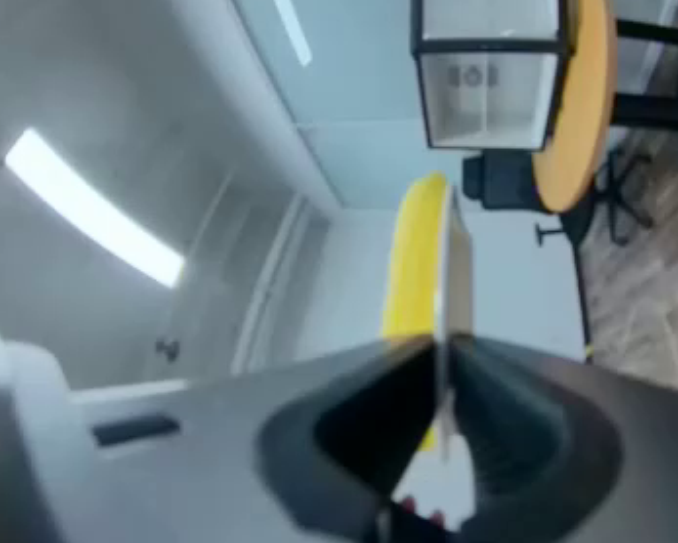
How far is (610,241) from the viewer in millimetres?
1472

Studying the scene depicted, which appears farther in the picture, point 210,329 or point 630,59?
point 210,329

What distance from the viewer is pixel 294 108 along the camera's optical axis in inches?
75.63

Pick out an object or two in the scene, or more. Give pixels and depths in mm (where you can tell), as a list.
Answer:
- plate [452,286]
- corn [415,270]: 148 mm

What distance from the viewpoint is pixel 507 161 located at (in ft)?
5.109

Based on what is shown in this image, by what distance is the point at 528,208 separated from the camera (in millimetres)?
1652

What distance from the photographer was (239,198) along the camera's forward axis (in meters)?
3.152

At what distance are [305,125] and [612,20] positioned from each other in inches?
80.16

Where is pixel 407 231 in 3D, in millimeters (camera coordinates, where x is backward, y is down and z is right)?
(-153, -21, 36)

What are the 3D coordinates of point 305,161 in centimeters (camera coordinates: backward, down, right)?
(-243.7, -90.7, -31.3)

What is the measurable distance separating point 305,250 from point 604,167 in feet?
9.285

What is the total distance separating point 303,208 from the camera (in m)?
3.047

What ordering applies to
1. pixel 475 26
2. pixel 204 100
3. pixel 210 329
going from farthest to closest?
pixel 210 329, pixel 204 100, pixel 475 26

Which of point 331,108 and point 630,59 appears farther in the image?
point 331,108

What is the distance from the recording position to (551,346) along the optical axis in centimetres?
188.7

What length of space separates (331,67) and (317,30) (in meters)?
0.241

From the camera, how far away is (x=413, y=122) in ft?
5.478

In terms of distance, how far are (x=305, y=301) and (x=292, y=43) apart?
7.137 ft
